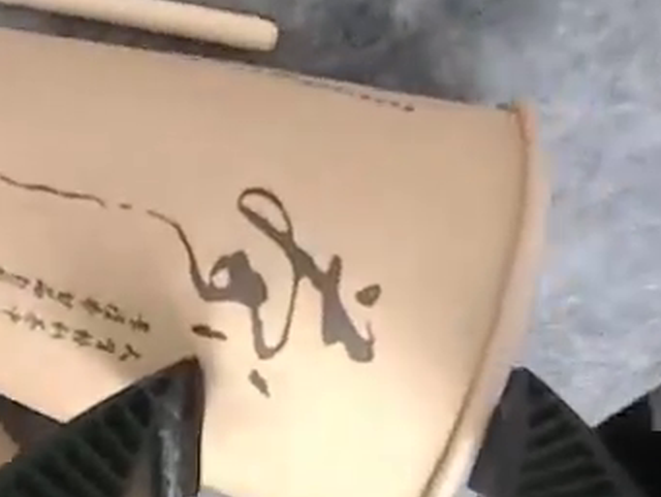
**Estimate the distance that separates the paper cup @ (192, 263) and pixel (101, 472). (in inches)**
About 1.4 inches.

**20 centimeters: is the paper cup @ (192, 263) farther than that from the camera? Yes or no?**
No.

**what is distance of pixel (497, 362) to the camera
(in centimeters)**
About 11.9 centimeters.

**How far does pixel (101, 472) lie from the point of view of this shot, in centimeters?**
About 10.2 centimeters.

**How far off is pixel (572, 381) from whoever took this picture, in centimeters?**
About 18.8 centimeters.

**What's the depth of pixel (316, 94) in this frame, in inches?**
About 5.2 inches.

